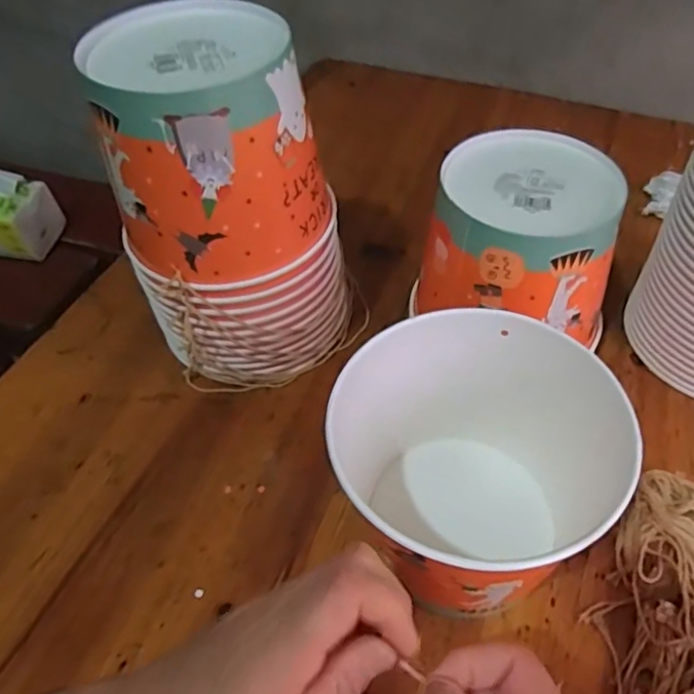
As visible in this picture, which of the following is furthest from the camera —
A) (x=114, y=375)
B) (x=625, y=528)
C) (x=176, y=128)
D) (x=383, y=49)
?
(x=383, y=49)

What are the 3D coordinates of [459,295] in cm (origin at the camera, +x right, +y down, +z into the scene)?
(8.5, -3.8, 43.3)

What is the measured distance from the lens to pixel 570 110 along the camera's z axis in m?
0.77

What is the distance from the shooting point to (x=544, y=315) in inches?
16.36

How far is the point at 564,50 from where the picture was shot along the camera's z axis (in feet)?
2.45

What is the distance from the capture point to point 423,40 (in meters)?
0.82

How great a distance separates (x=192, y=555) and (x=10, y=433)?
0.625 feet

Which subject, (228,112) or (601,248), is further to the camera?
(601,248)

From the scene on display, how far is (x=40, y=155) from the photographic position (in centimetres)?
130.2

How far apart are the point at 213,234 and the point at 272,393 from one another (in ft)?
0.50

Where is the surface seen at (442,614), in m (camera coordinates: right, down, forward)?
(0.063, 0.172, 0.372)

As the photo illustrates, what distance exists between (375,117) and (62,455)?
0.56 m

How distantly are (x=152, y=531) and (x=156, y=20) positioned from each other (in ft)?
1.16

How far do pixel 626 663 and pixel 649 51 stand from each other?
0.70 metres

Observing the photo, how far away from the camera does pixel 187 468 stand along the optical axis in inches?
18.10

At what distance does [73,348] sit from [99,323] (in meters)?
0.03

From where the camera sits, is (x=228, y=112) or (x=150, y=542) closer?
(x=228, y=112)

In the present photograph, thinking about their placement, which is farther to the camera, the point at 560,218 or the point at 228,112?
the point at 560,218

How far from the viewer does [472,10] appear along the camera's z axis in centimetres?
76.1

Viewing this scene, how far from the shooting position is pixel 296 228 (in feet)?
1.40

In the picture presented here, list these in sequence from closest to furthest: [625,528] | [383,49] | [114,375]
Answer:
[625,528] → [114,375] → [383,49]

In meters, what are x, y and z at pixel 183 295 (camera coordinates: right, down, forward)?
(-0.115, -0.037, 0.433)

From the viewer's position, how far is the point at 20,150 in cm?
126.5
